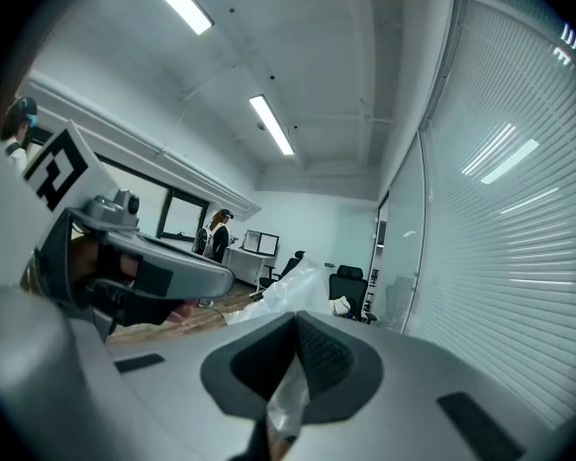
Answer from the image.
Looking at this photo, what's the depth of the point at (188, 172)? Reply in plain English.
Roughly 2.11 metres.
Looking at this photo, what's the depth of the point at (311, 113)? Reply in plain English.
Roughly 2.26 metres.
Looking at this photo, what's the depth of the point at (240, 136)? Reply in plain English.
Roughly 3.03 metres.
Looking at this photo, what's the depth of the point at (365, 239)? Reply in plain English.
Roughly 2.74 metres.
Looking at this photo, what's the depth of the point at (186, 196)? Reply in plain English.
Roughly 2.71 metres.
